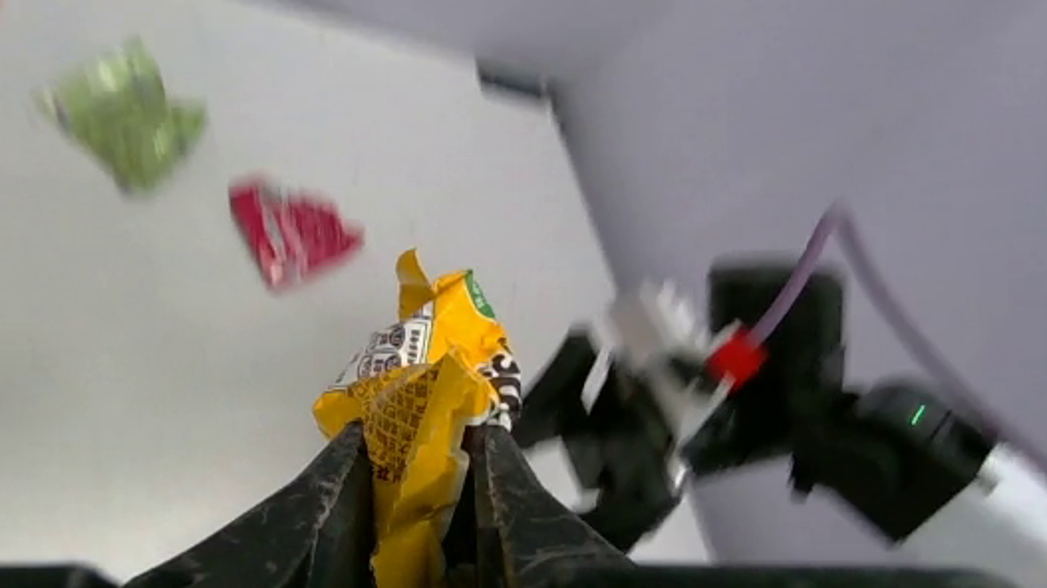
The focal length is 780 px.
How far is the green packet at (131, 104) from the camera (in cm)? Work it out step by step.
Actual size ≈ 7.3 cm
Edge pixels: (88, 149), (160, 75)
Apparent size = √((160 − 88)² + (149 − 75)²) = 103 px
Depth = focal length × actual size / apparent size = 780 × 7.3 / 103 = 55.3 cm
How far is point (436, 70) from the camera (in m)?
0.793
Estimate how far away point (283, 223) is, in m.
0.597
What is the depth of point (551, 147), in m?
0.872
